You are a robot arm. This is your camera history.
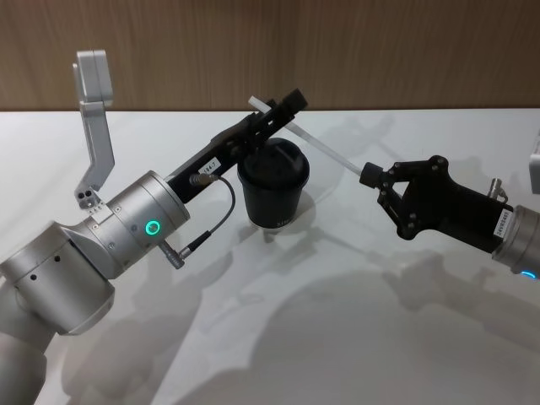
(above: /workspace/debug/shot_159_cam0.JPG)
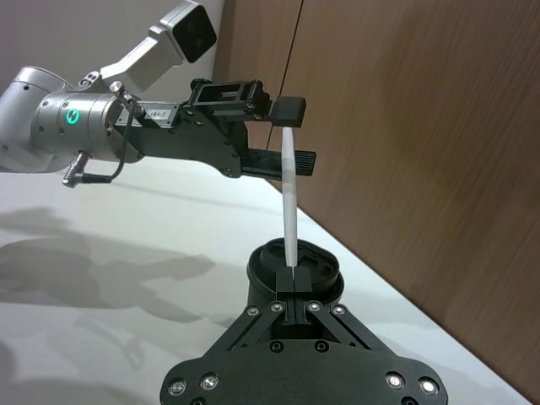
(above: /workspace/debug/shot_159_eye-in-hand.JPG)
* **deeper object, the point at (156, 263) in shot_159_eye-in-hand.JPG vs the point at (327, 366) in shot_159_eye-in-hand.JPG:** The point at (156, 263) in shot_159_eye-in-hand.JPG
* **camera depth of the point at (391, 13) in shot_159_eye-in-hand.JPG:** 46.6 cm
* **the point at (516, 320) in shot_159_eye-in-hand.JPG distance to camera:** 36.4 cm
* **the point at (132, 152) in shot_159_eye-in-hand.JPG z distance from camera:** 27.9 cm
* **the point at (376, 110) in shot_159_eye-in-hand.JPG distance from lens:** 50.1 cm
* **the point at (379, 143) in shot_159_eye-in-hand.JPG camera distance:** 50.1 cm
